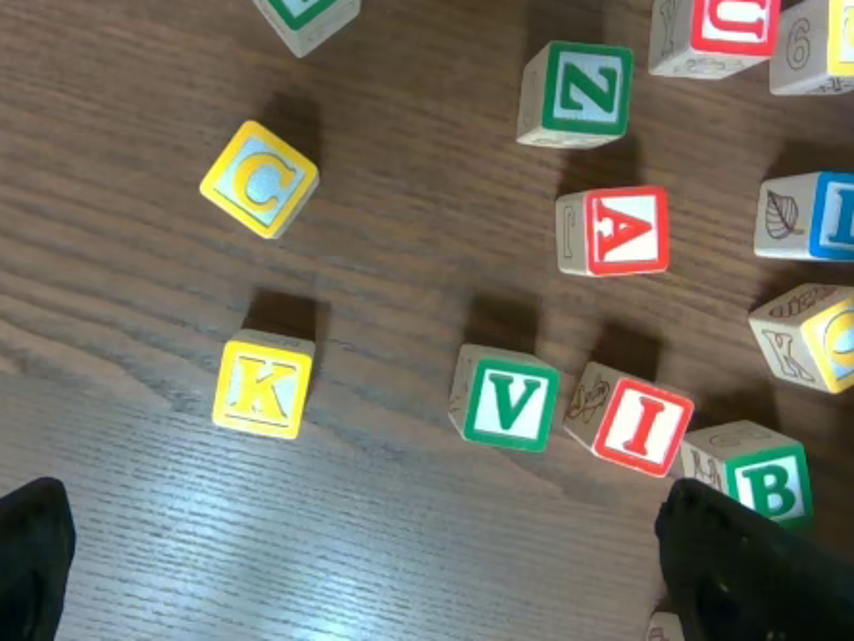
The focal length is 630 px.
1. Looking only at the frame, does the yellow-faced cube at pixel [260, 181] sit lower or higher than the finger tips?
Higher.
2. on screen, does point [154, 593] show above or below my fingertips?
Below.
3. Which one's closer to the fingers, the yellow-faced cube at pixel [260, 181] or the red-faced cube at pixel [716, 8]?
The yellow-faced cube.
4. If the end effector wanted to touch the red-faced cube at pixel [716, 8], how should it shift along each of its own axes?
Right by 4.8 inches, up by 2.6 inches and forward by 6.3 inches.
